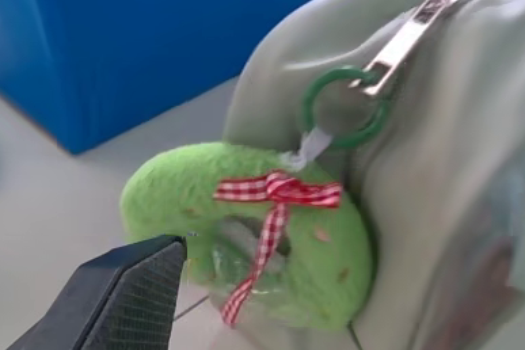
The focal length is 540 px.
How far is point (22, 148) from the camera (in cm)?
30.5
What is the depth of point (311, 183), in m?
0.14
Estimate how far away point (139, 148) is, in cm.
31.5
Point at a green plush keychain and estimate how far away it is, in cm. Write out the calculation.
Location: (216, 193)
Endpoints: (246, 147), (333, 328)
Size in pixels = √((333 − 246)² + (328 − 147)²) = 201 px
True size ≈ 6.0 cm
Distance = focal length × true size ÷ size in pixels = 540 × 6.0 ÷ 201 = 16.1 cm
